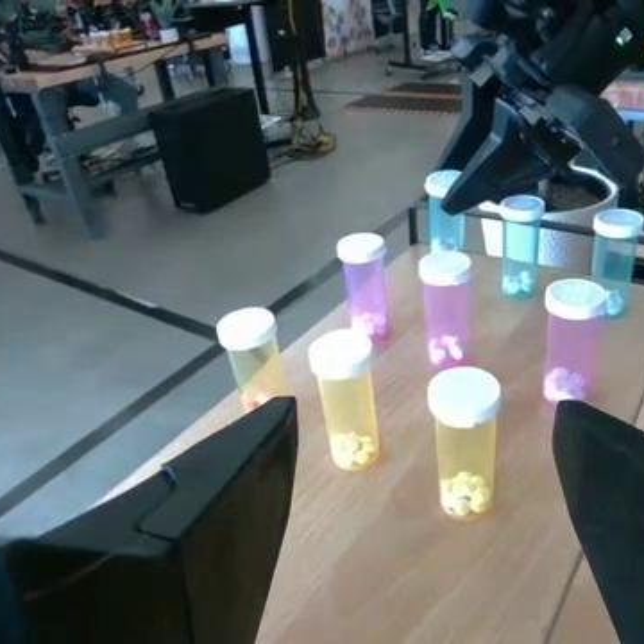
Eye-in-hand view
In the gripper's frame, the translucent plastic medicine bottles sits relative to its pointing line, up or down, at 5.9 centimetres down.
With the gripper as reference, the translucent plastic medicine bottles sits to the right.
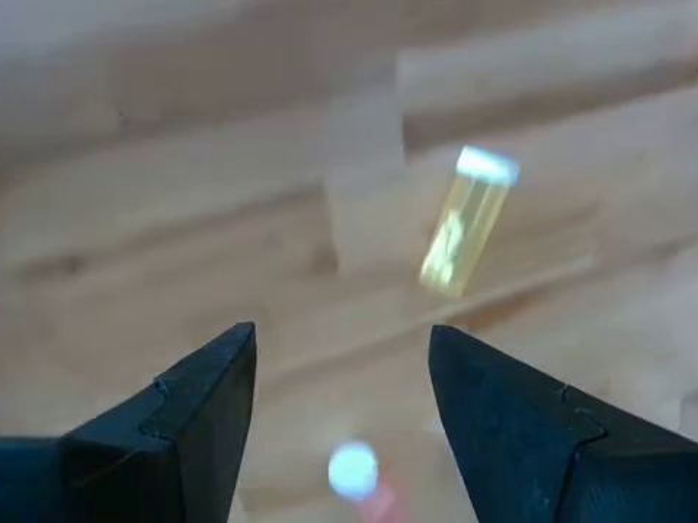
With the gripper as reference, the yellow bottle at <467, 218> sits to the right.
